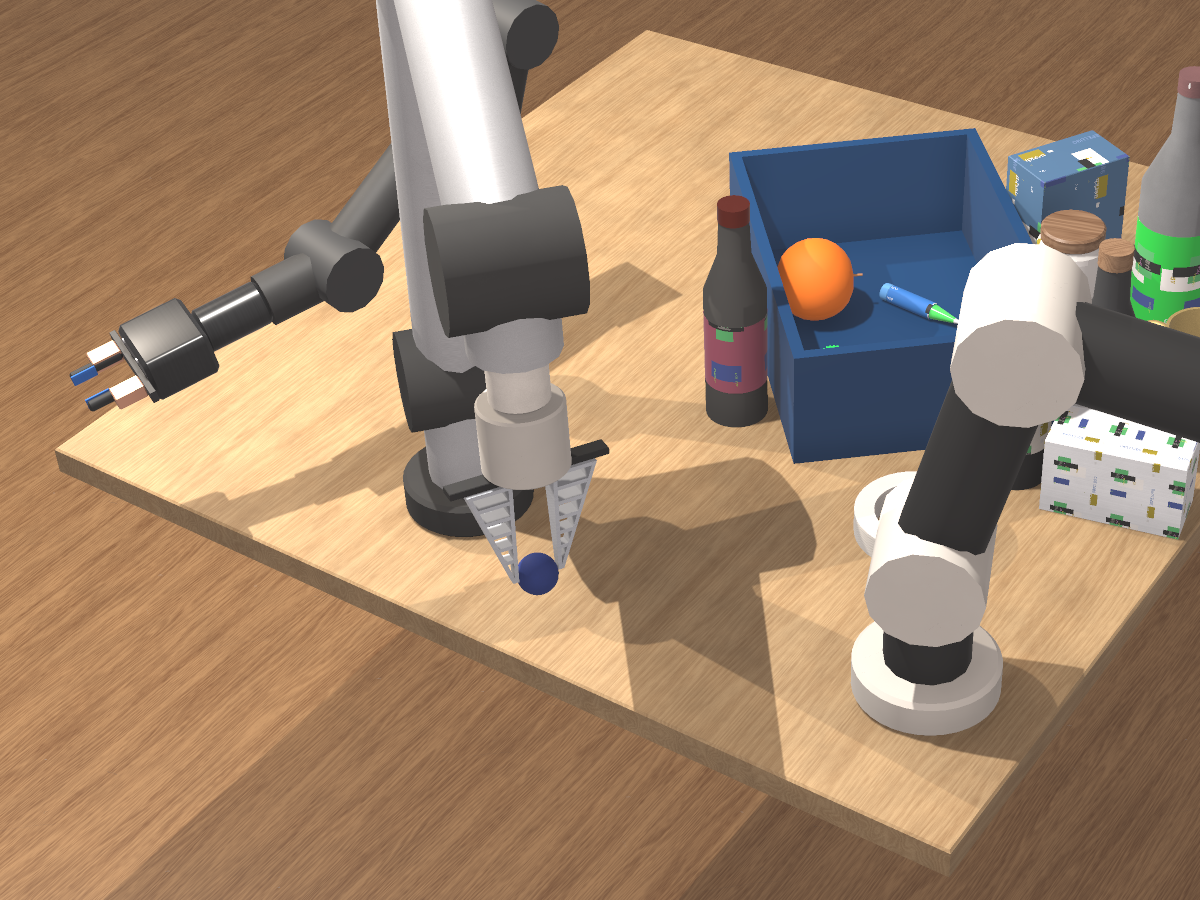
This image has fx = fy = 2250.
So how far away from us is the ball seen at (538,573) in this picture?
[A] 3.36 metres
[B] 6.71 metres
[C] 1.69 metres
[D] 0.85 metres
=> C
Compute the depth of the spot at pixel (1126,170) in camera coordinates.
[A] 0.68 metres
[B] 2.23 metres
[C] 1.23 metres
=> B
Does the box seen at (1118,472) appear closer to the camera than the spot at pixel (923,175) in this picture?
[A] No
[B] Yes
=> B
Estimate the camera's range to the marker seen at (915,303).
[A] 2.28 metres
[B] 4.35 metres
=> A
